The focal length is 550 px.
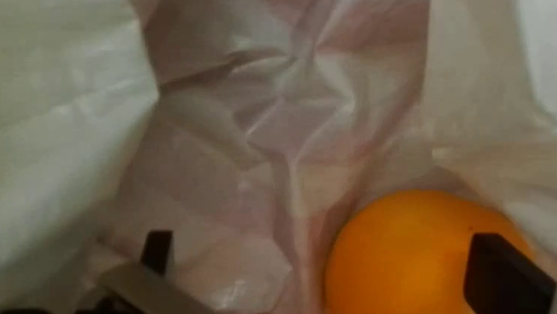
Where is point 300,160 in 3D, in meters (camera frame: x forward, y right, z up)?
(0.205, 0.008, -0.001)

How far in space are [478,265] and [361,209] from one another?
0.193 ft

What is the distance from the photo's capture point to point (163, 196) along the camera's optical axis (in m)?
0.200

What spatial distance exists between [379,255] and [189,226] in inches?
2.73

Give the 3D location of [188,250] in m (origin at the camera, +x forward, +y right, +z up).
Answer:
(0.204, -0.034, -0.035)

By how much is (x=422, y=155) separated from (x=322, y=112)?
43mm

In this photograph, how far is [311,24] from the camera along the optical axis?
0.195m

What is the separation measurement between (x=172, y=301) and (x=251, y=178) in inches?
4.05

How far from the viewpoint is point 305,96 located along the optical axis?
20.1 centimetres

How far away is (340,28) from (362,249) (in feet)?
0.256

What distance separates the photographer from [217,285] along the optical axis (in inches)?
8.14

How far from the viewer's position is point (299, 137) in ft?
0.667

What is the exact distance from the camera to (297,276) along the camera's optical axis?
21.4 cm

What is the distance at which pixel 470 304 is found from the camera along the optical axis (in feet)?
0.548

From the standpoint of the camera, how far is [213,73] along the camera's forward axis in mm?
191

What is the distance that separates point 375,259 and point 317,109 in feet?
0.187

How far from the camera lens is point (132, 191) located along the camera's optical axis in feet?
0.643

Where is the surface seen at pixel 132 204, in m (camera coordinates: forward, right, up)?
(0.196, -0.054, -0.017)
